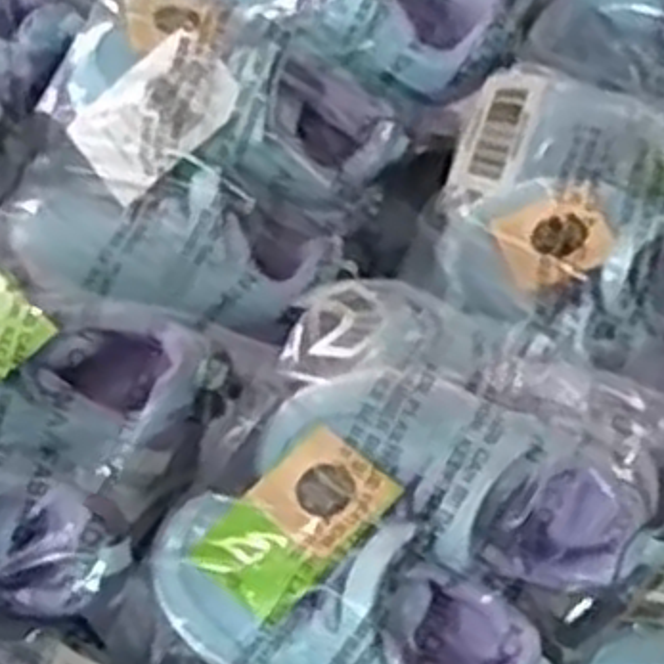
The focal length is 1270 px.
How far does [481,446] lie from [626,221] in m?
0.134

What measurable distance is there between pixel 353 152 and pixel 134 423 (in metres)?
0.189

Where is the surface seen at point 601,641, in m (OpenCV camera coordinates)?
(0.109, 0.126, 0.523)

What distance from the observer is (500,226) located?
615 millimetres

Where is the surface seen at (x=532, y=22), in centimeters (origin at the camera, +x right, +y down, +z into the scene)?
(9.8, -15.4, 68.9)

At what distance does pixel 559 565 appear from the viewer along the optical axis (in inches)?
20.53

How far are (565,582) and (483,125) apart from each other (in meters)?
0.191

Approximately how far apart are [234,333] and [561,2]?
24.8 cm

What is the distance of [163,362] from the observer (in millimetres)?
534

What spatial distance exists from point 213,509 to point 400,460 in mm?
80

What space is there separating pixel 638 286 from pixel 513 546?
0.420 feet

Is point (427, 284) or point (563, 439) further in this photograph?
point (427, 284)

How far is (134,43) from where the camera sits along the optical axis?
636 mm

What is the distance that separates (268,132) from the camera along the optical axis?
615mm

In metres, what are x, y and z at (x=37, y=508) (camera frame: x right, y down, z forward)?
(-0.123, 0.073, 0.518)

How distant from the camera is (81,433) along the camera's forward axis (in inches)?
20.67

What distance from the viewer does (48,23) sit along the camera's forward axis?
665 mm

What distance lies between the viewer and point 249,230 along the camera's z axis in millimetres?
608

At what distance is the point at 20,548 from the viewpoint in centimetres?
51.4

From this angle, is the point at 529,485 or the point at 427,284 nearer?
the point at 529,485
